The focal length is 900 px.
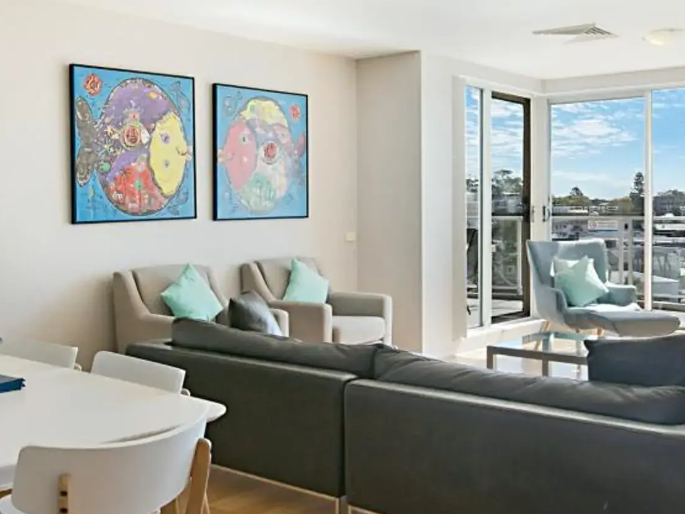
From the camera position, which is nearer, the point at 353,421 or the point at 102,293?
the point at 353,421

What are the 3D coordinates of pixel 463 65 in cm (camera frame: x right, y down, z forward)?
(104, -166, 772)

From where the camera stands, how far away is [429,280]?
7366mm

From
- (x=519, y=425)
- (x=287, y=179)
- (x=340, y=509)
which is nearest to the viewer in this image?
(x=519, y=425)

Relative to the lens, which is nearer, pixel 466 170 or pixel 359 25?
pixel 359 25

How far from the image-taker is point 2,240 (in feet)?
17.1

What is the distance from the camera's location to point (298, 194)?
7.09 meters

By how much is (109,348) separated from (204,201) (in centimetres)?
123

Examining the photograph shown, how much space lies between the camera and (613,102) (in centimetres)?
862

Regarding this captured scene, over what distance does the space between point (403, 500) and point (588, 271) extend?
170 inches

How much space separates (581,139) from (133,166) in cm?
477

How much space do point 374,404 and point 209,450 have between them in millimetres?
1442

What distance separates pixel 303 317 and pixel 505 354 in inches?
53.1

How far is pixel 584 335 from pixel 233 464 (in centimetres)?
445

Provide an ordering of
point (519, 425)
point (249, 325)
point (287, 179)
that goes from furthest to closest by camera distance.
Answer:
point (287, 179)
point (249, 325)
point (519, 425)

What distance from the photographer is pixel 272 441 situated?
3781 mm

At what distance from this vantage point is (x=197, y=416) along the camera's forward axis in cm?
218

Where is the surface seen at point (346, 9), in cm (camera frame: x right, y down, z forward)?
(3, -157, 566)

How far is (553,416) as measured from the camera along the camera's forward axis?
2920 mm

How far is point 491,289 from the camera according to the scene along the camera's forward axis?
8.20 metres

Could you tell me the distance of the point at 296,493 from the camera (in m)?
4.16

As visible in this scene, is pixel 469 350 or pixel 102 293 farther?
pixel 469 350

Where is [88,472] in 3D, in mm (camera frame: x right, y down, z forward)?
(-499, 421, 1787)
